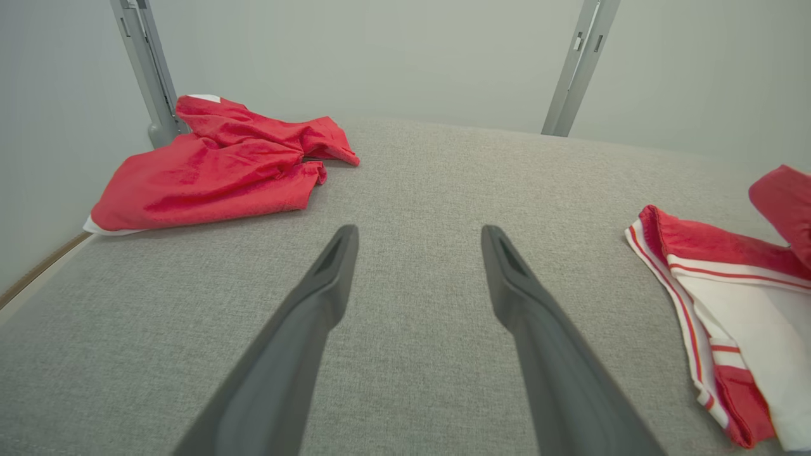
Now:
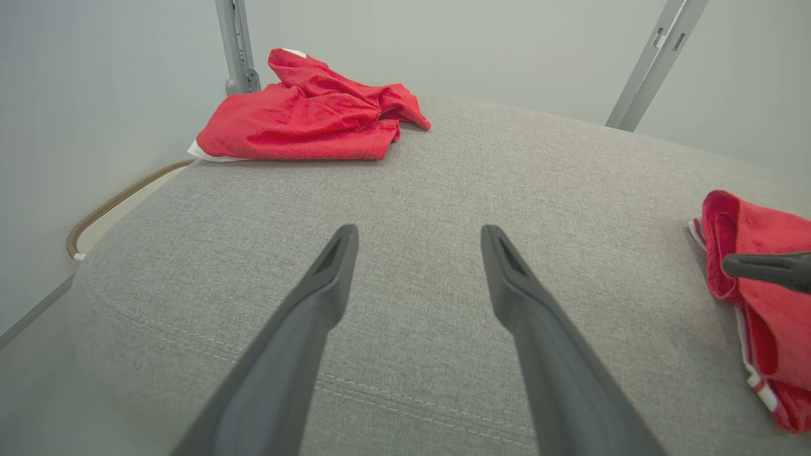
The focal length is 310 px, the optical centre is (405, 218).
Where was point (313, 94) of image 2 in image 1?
[225, 143]
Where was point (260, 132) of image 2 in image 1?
[159, 199]
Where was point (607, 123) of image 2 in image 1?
[542, 129]
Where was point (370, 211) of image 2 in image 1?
[291, 273]
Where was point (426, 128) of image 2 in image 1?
[354, 164]
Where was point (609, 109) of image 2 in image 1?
[544, 114]
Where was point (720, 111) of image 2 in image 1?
[644, 103]
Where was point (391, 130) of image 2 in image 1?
[314, 174]
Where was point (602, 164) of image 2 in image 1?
[536, 179]
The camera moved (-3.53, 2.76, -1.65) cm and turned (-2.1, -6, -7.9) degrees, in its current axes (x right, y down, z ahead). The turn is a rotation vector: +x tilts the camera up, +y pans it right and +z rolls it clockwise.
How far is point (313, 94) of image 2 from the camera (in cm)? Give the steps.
Match in image 1: (225, 143)
Lens distortion: small
With the camera's turn undone = (225, 143) rotated by (2.1, 6, 7.9) degrees = (276, 114)
Shift in x = 276 - 313 = -37 px
Pixels from centre = 276 - 405 = -129 px
Depth = (focal length * move right - pixels from centre * move ahead) / shift = (310 * (-3.53) - (-129) * (-1.65)) / (-37) = (-1094.3 - 212.85) / (-37) = -1307.15 / (-37) = 35.3 cm
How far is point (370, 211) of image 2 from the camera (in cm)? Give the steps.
Match in image 1: (291, 273)
Lens distortion: small
With the camera's turn undone = (291, 273) rotated by (2.1, 6, 7.9) degrees = (322, 246)
Shift in x = 322 - 370 = -48 px
Pixels from centre = 322 - 405 = -83 px
Depth = (focal length * move right - pixels from centre * move ahead) / shift = (310 * (-3.53) - (-83) * (-1.65)) / (-48) = (-1094.3 - 136.95) / (-48) = -1231.25 / (-48) = 25.7 cm
